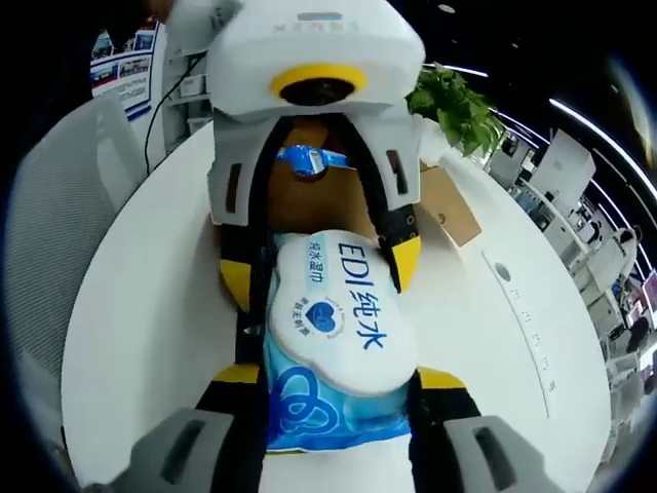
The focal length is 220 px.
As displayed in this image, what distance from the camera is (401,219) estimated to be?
0.122 m

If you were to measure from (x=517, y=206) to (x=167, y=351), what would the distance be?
105.5 cm

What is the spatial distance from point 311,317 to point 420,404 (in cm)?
6.0

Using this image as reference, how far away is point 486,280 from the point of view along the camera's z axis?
256 mm

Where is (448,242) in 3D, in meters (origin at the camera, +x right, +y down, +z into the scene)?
(0.161, -0.034, 0.288)

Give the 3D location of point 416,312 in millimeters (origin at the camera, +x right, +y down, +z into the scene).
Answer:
(75, 45, 195)

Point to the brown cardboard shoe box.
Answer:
[308, 211]

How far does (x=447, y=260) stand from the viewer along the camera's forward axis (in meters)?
0.260

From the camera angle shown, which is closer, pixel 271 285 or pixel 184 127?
pixel 271 285

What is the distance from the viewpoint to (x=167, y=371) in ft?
0.354

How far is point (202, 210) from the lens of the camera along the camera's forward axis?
219 millimetres

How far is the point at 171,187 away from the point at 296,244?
268mm

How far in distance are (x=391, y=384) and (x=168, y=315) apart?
0.171 m

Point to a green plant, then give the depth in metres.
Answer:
(457,104), 0.380 metres

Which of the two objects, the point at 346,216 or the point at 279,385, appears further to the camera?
the point at 346,216

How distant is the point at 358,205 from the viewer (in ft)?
0.608

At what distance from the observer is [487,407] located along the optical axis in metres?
0.139

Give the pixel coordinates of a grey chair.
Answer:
[62,257]

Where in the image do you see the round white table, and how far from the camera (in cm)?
(154,308), 13.3 cm

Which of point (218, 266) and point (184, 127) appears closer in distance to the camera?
point (218, 266)

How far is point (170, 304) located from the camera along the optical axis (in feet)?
0.462
